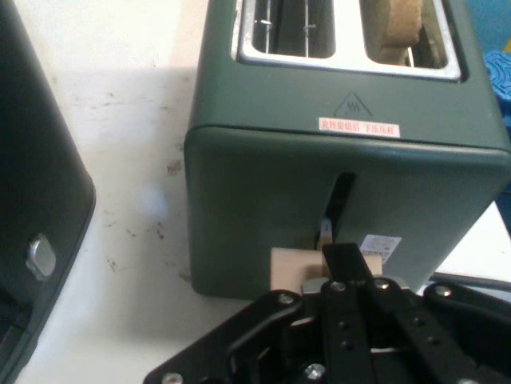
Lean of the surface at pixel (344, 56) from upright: 87°
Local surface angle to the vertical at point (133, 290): 90°
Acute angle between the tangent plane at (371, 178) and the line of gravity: 0°
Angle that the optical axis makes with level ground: 56°
